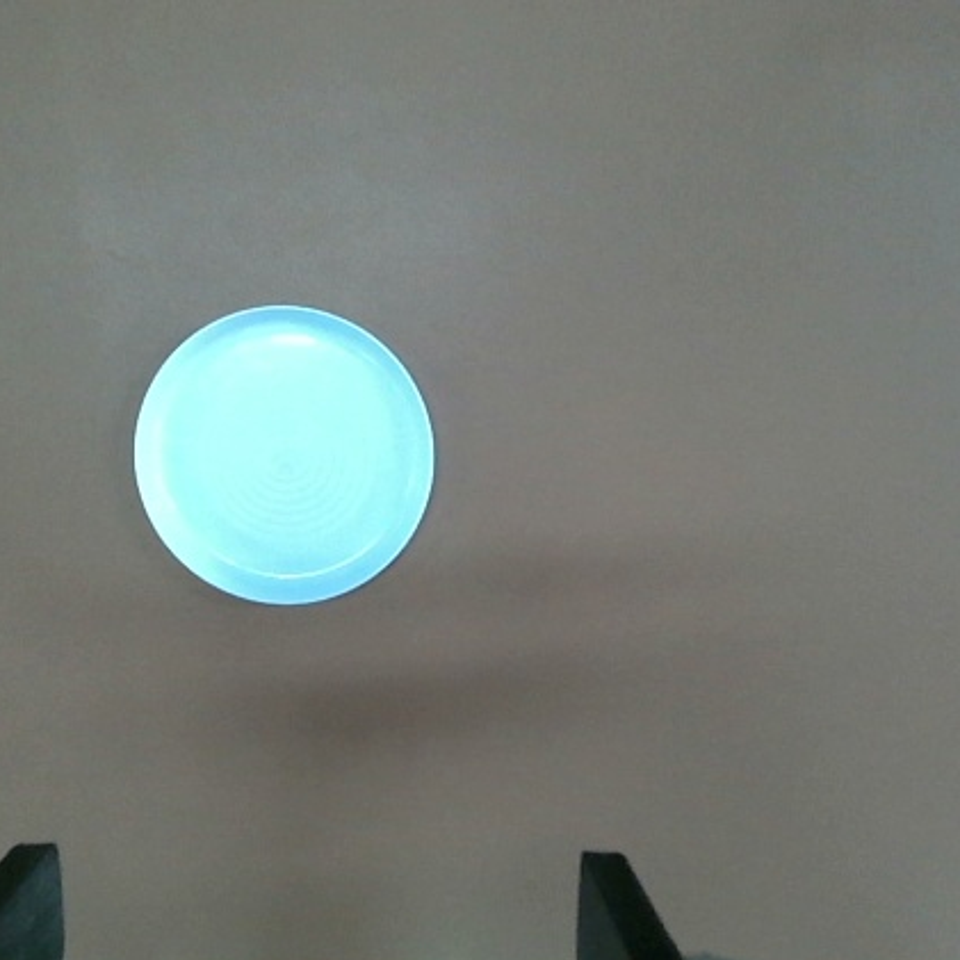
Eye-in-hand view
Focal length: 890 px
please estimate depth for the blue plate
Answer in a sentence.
From the lens, the blue plate is about 557 mm away.
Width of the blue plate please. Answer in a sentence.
To fit around the blue plate, the fingers should spread 184 mm.
